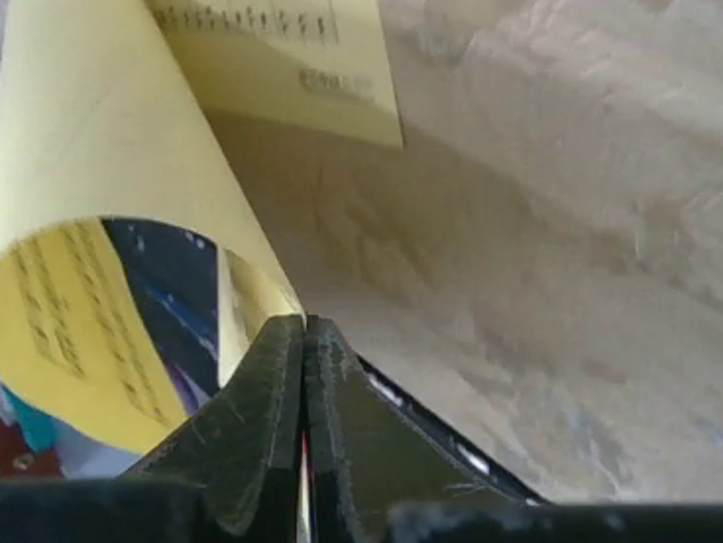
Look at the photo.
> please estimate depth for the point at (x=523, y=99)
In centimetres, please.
About 20.6 centimetres
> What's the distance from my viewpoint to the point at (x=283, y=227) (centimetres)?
About 32.4 centimetres
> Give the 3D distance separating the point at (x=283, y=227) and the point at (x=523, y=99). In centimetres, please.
About 13.9 centimetres
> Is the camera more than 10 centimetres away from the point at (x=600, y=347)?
Yes
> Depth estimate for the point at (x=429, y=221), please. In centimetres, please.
About 25.6 centimetres
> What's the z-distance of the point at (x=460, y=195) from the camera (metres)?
About 0.241 metres
